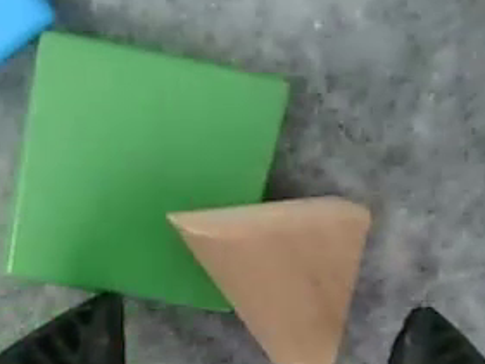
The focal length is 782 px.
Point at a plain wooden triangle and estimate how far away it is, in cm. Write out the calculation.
Location: (285, 274)
Endpoints: (237, 313), (370, 215)
Size in the image = sqrt((370 - 237)^2 + (313 - 215)^2) = 165 px
True size: about 2.5 cm
Depth = focal length * true size / size in the image = 782 * 2.5 / 165 = 11.8 cm
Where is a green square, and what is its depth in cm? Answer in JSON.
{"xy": [145, 168], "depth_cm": 11.6}
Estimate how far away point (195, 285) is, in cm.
12.2
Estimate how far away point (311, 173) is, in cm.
12.5
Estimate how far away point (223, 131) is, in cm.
11.5
